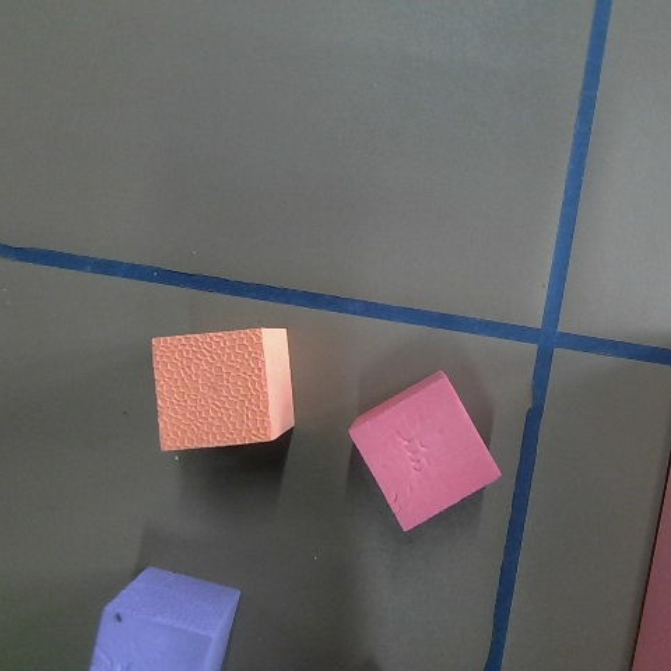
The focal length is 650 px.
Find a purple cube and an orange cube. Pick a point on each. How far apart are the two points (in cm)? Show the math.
Purple cube: pixel (169, 621), depth ~ 34.5 cm
Orange cube: pixel (222, 383), depth ~ 34.0 cm
Offset across the image ~ 13.1 cm
Depth offset = 34.5 - 34.0 = 0.5 cm
Distance = sqrt(offset across the image**2 + depth offset**2) = sqrt(13.1**2 + 0.5**2) = 13.1 cm
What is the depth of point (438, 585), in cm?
40.0
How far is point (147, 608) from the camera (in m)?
0.35
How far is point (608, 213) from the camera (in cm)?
39.7
